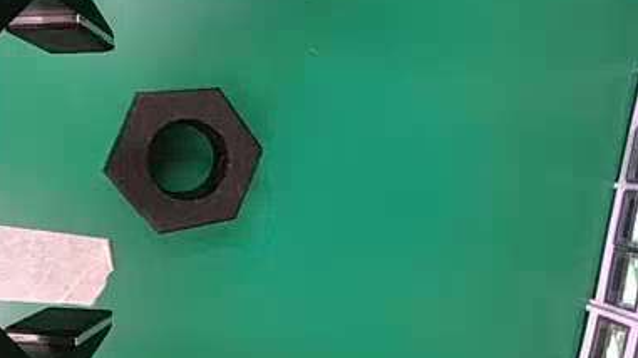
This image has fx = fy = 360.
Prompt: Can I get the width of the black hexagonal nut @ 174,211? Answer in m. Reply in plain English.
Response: A gripper closing on the black hexagonal nut @ 174,211 needs an opening of about 0.085 m.

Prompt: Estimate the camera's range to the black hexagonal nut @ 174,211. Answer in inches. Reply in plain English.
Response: The camera sees the black hexagonal nut @ 174,211 at a depth of 8.9 in.

